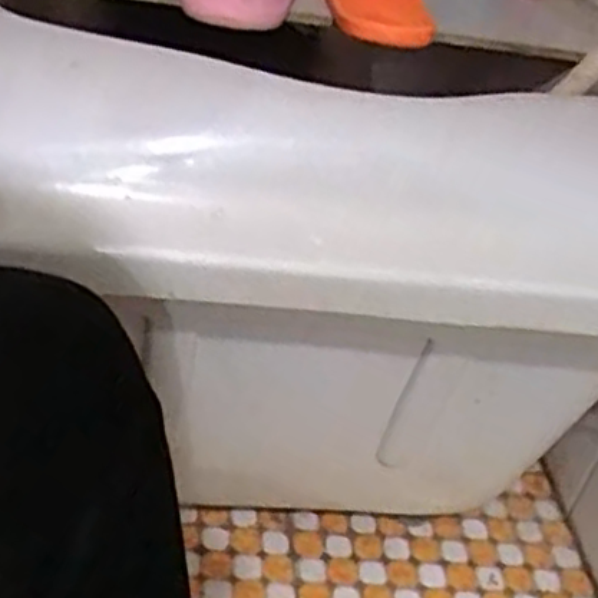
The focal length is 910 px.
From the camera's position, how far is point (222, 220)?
0.54m

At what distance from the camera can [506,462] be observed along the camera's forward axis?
0.79 m

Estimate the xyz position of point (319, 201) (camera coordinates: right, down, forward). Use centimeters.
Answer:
(1.2, -5.9, 55.0)

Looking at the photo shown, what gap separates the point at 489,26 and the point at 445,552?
24.32 inches

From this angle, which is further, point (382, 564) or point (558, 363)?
point (382, 564)

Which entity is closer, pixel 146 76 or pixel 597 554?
pixel 146 76

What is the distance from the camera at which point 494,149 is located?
577 mm

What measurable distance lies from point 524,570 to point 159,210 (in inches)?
23.74

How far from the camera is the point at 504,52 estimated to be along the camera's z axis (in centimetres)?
82.9

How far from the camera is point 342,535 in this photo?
3.083 ft

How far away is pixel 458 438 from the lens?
0.77m

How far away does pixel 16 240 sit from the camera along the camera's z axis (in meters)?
0.52

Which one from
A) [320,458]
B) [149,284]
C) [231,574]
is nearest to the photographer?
[149,284]

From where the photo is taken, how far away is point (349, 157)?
0.56 meters

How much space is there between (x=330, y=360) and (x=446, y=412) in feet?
0.38

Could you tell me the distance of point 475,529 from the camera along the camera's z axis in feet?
3.18

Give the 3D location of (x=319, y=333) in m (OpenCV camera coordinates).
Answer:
(0.014, 0.025, 0.664)

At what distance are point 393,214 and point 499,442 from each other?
290 mm

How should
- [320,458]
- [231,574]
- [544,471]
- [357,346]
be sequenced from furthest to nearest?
[544,471], [231,574], [320,458], [357,346]

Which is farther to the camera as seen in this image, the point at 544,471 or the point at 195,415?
the point at 544,471

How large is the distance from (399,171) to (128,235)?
0.17 meters

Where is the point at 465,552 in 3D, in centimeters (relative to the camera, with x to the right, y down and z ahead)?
(16.8, 25.7, 94.4)

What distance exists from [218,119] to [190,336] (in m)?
0.17
